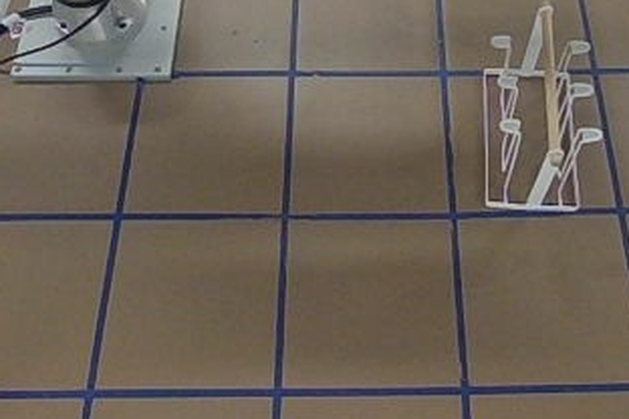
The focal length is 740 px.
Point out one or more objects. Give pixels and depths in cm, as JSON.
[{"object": "white wire cup rack", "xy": [533, 142], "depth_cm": 110.9}]
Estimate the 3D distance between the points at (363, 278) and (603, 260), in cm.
33.2
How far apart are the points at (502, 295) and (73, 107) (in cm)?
70.1
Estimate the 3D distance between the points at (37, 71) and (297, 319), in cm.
57.6
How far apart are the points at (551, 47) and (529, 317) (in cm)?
36.0
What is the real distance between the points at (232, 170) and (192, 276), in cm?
16.5
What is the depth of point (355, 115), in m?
1.143
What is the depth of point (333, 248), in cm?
103.9
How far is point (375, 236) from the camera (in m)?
1.048
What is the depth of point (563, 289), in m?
1.005
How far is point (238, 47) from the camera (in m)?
1.210
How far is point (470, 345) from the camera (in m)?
0.973
